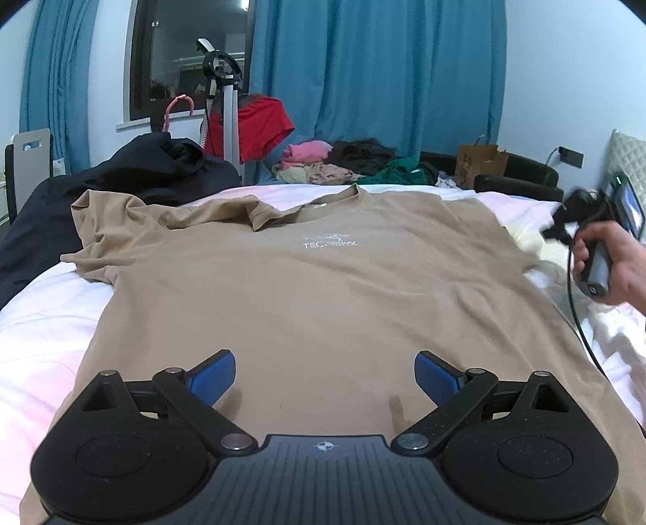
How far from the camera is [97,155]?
1.314 meters

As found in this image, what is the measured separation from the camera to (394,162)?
1337 millimetres

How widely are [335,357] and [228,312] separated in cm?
9.8

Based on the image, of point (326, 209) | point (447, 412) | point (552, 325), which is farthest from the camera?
point (326, 209)

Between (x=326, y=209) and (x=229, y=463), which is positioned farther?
(x=326, y=209)

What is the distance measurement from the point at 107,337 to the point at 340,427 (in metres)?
0.181

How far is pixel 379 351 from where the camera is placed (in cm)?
22.3

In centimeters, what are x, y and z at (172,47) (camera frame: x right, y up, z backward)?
(-89.8, 136.2, -121.8)

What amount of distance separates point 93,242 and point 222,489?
410mm

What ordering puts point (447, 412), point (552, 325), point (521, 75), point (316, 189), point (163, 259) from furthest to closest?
1. point (521, 75)
2. point (316, 189)
3. point (163, 259)
4. point (552, 325)
5. point (447, 412)

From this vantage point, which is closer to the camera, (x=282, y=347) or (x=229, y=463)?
(x=229, y=463)

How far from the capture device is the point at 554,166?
52.82 inches

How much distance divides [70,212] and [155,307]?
28.0 cm

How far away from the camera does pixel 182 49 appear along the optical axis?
1.245m

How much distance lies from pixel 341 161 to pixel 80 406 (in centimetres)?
140.7

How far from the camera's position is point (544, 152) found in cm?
139.5

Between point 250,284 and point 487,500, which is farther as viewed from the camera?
point 250,284

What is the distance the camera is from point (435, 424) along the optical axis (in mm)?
66

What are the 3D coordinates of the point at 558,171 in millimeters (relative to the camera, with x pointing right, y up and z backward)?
(1376, 641, -1320)

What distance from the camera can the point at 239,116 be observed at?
3.566 feet

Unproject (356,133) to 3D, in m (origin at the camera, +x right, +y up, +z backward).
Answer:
(0.172, 0.807, -1.550)

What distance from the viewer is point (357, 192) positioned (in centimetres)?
53.5

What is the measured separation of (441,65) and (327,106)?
81.5 centimetres
